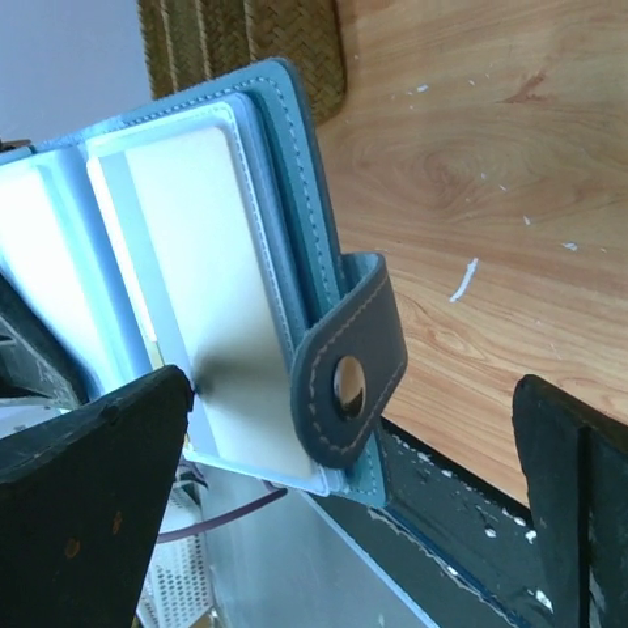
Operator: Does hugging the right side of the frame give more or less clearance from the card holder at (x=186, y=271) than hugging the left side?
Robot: More.
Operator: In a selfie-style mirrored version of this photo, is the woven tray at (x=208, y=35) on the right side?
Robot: Yes.
